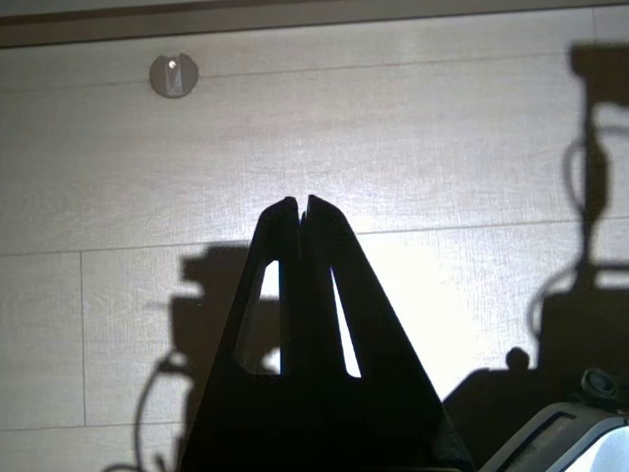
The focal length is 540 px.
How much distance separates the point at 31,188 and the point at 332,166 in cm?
35.0

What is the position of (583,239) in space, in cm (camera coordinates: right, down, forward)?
(29.6, 0.3, 63.9)

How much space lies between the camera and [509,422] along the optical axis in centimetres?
61.0

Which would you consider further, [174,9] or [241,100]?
[241,100]

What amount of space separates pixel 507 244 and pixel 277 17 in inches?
14.21

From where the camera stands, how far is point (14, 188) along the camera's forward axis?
0.60m

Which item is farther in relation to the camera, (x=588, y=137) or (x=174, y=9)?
(x=588, y=137)

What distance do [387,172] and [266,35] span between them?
0.703 ft

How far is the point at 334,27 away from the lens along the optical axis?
0.64 meters

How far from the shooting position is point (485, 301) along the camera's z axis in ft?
2.04

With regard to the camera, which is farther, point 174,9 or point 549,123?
point 549,123

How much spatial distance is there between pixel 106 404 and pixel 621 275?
58.7cm

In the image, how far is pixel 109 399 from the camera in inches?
22.83

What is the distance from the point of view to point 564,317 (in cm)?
62.7

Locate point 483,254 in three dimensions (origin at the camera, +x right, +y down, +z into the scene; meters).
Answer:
(0.185, 0.020, 0.629)

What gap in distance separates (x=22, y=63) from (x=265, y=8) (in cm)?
29.8

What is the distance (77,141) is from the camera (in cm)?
60.9

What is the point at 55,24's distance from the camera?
0.57m

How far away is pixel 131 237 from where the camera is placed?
60.1 centimetres

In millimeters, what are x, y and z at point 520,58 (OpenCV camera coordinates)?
(235, -205, 656)

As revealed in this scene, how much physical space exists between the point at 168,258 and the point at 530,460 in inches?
15.66
